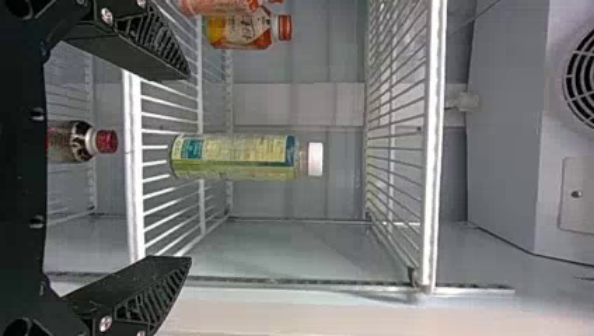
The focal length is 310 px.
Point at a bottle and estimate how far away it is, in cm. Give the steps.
Pixel: (74, 140)
Edge pixels: (81, 122), (81, 161)
Apparent size = 161 − 122 = 39 px
Physical size ≈ 6.0 cm
Depth = focal length × physical size / apparent size = 310 × 6.0 / 39 = 47.7 cm
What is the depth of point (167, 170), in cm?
63.4
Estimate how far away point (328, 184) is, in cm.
64.2
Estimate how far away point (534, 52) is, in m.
0.42
